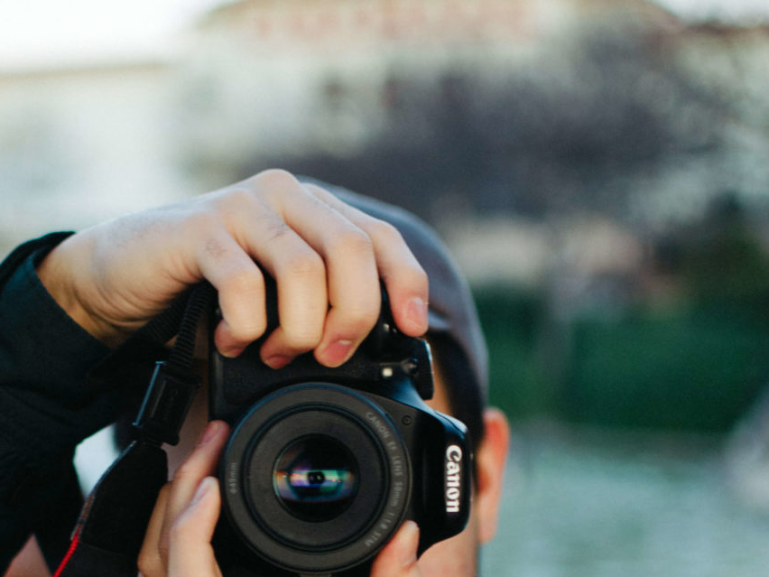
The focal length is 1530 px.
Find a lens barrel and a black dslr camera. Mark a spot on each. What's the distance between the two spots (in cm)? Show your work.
Lens barrel: pixel (316, 477), depth: about 56.3 cm
Black dslr camera: pixel (332, 470), depth: about 56.2 cm
Offset in the image plane: about 0.6 cm
Depth offset = 56.3 - 56.2 = 0.1 cm
Total distance = sqrt(offset in the image plane^2 + depth offset^2) = sqrt(0.6^2 + 0.1^2) = 0.6 cm
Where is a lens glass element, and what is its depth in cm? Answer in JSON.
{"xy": [315, 478], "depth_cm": 56.3}
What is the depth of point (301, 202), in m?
0.56
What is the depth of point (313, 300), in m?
0.54
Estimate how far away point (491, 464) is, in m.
0.72
